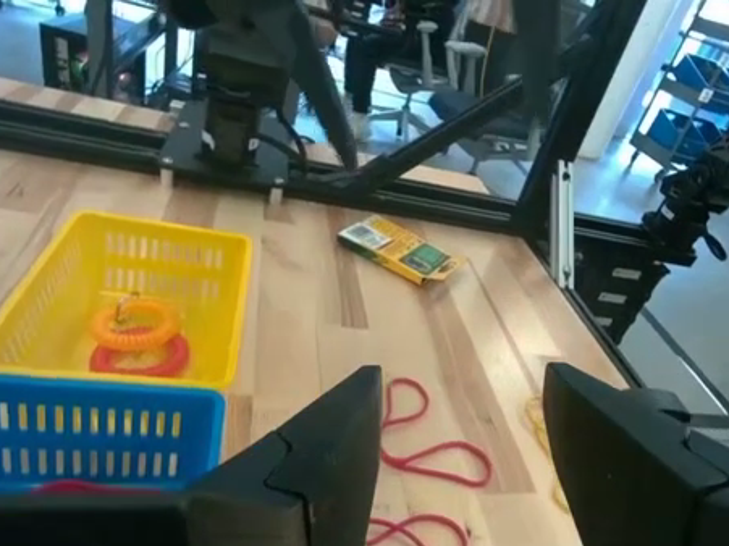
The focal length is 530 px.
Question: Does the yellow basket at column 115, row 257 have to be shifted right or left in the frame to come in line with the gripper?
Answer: Right.

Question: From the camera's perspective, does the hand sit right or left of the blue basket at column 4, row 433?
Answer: Right.

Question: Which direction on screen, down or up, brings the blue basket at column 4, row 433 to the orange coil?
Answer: Up.

